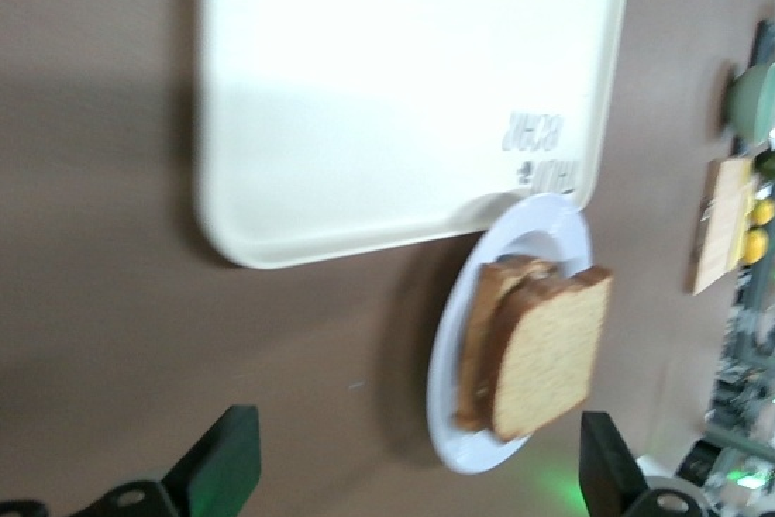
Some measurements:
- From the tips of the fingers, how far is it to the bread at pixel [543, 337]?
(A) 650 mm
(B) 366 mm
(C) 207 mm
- (C)
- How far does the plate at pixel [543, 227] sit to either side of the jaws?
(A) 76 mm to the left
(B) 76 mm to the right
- (B)
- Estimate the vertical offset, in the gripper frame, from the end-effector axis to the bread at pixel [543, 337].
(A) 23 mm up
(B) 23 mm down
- (B)
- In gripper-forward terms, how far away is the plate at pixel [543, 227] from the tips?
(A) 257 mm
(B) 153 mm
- (A)
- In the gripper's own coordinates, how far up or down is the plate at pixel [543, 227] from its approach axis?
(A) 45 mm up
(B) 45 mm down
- (A)
